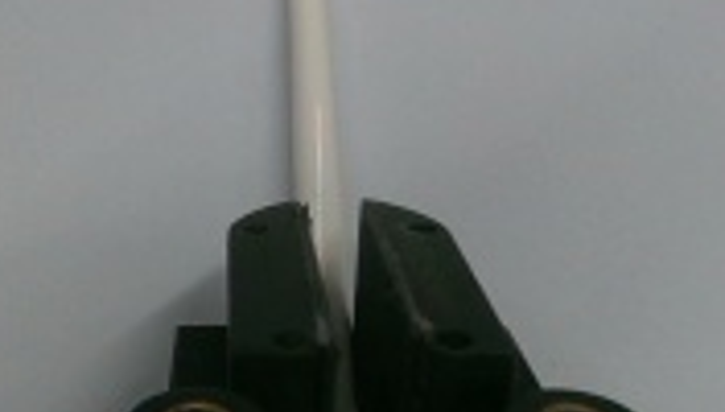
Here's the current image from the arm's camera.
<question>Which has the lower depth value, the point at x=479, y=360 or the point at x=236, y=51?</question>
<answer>point at x=479, y=360</answer>
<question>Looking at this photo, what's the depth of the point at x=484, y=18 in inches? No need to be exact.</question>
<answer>6</answer>
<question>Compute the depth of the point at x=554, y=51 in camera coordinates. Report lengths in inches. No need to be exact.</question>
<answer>6</answer>
